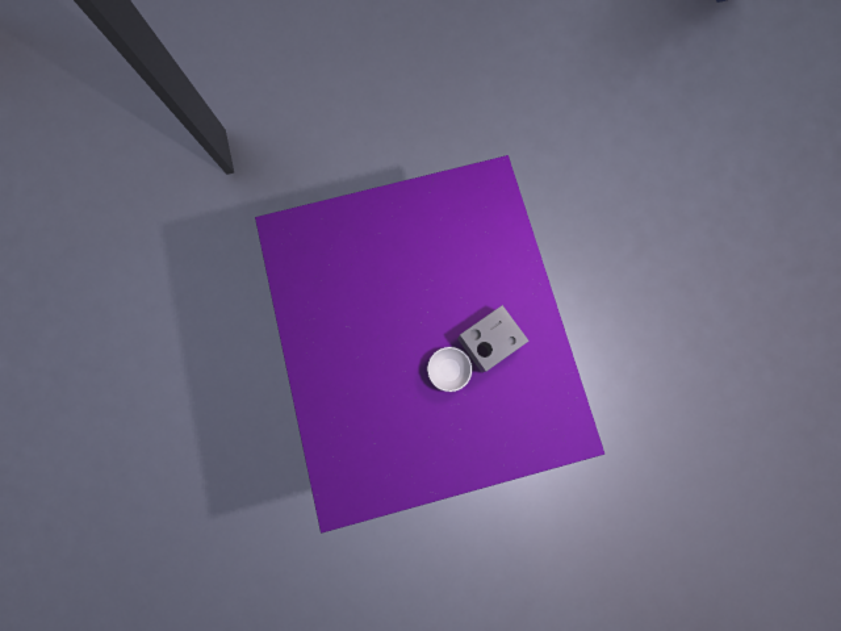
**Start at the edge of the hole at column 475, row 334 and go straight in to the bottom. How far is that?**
14 millimeters

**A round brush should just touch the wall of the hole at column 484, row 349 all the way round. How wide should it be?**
37 millimeters

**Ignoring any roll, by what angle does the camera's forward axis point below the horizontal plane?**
80 deg

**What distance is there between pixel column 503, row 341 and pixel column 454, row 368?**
145 millimeters

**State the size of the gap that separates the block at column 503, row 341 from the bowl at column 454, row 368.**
11 millimeters

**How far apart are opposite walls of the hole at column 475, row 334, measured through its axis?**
26 millimeters

